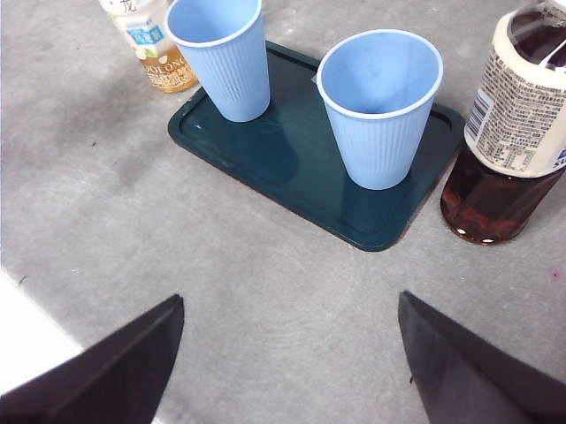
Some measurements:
Is the gap between the fingertips and the bottle seen at x=511, y=161 smaller than 7.4 centimeters? Format: JSON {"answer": false}
Which side of the fingers is the tray seen at x=284, y=154 on, and how far over, in cm? Format: JSON Positive means left. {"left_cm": 0.6}
How far is the tray seen at x=284, y=154 from me, looking through this camera, in cm? Format: JSON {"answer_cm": 38.6}
